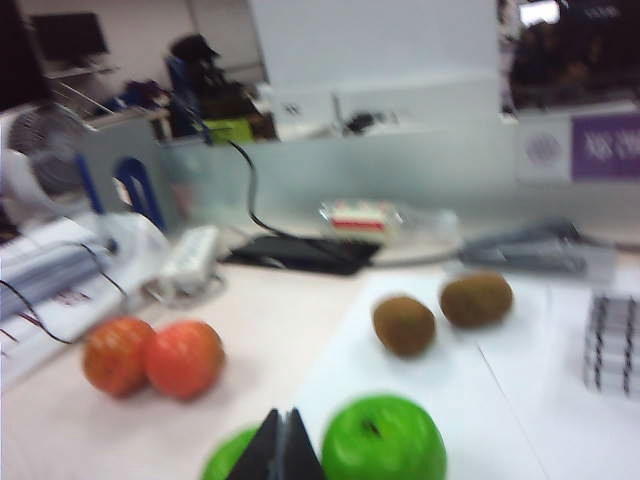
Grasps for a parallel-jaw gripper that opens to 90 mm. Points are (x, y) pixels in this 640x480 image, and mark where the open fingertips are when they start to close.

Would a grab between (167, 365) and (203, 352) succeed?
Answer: No

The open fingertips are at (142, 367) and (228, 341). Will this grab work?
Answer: Yes

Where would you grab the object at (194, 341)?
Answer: [[141, 372], [227, 345]]

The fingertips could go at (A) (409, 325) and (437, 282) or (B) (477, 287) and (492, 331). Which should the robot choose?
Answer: B

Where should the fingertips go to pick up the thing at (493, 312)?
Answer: [[433, 313], [519, 303]]

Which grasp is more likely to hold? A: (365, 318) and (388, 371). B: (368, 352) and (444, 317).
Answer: B

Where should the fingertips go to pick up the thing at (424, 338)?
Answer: [[364, 331], [446, 333]]

